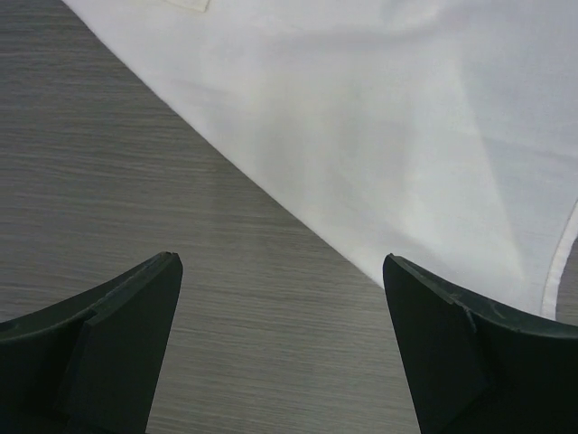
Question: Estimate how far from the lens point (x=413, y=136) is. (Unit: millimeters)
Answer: 270 millimeters

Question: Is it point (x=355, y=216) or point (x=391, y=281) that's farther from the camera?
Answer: point (x=355, y=216)

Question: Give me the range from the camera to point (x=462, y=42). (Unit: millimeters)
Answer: 255 millimeters

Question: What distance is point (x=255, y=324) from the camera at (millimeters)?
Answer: 317 millimeters

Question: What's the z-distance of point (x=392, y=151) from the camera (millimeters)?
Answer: 275 millimeters

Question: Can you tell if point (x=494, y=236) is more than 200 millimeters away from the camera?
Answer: yes

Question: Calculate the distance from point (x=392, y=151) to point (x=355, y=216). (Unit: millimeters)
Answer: 58 millimeters

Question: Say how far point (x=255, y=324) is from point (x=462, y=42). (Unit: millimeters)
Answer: 279 millimeters

